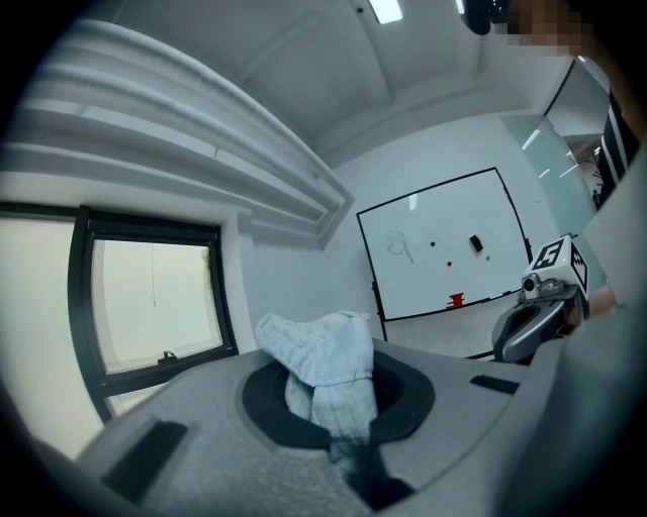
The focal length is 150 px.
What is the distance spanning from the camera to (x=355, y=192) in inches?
61.83

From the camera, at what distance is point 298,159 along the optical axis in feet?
2.80

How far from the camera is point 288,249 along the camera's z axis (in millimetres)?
1265

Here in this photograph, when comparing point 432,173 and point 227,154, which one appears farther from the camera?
point 432,173

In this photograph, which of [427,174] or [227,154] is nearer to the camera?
[227,154]

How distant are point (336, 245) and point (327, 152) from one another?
129.7cm

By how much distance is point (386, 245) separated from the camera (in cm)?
110.4

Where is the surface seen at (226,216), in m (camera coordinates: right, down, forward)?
(-0.688, -0.281, 0.902)

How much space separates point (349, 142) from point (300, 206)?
1.09 m

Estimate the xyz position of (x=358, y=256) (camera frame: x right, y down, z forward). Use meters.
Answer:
(0.299, -0.011, 1.526)

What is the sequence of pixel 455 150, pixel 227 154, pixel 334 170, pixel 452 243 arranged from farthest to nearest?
pixel 334 170 → pixel 455 150 → pixel 452 243 → pixel 227 154

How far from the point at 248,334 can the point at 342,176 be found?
1.78 metres

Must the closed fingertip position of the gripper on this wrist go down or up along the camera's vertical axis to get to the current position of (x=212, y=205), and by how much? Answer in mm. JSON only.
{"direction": "up", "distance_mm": 364}

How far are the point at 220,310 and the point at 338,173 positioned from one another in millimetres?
1811

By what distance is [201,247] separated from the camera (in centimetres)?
88.5

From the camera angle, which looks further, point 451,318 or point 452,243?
point 451,318

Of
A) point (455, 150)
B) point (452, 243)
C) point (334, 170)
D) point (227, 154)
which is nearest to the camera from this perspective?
point (227, 154)

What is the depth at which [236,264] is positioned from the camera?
33.12 inches

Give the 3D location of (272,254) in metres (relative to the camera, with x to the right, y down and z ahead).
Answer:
(-0.421, -0.023, 1.101)

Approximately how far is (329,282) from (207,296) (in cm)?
115.7

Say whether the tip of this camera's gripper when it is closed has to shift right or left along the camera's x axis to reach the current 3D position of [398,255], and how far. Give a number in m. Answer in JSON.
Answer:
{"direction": "right", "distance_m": 0.503}

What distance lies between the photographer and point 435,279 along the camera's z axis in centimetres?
93.1

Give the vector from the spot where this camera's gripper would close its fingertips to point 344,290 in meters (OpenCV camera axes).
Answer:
(0.155, 0.290, 1.480)

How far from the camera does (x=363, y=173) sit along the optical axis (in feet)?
5.02

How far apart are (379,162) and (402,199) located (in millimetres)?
715

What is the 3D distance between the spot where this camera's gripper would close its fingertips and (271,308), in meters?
0.97

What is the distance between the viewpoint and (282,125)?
2.035 feet
